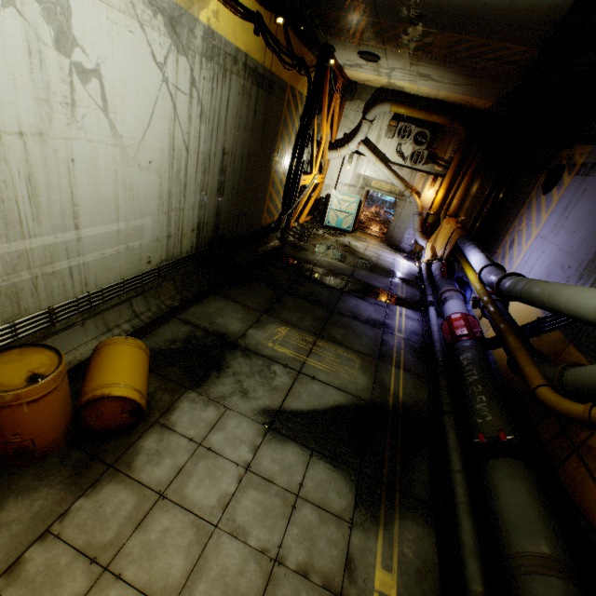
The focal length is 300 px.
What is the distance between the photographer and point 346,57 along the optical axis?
11.5m

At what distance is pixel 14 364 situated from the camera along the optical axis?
325 cm

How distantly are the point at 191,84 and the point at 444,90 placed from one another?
37.7ft

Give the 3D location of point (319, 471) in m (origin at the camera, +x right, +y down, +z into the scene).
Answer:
(0.31, 2.50, 4.28)

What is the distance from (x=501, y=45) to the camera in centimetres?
727

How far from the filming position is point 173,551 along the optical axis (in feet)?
10.3

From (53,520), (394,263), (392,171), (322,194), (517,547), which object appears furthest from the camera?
(322,194)

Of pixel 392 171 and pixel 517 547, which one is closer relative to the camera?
pixel 517 547

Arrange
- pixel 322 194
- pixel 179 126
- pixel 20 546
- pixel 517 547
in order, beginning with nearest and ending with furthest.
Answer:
pixel 20 546 < pixel 517 547 < pixel 179 126 < pixel 322 194

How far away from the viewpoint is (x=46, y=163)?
148 inches

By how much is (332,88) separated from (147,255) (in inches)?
477

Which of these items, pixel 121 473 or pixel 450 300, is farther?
pixel 450 300

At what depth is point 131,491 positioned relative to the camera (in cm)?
351

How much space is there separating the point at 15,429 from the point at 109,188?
11.4 ft

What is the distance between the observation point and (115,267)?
212 inches

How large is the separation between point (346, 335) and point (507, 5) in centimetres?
737

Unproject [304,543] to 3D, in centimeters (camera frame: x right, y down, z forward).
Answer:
(8, 286, 347)

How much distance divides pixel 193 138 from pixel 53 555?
6545mm

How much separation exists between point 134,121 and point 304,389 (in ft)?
17.5

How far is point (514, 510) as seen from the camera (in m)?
3.74

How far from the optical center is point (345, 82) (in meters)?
14.5

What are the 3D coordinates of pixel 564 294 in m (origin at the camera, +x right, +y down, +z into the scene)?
(3.85, -0.05, 4.30)

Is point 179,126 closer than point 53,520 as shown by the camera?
No
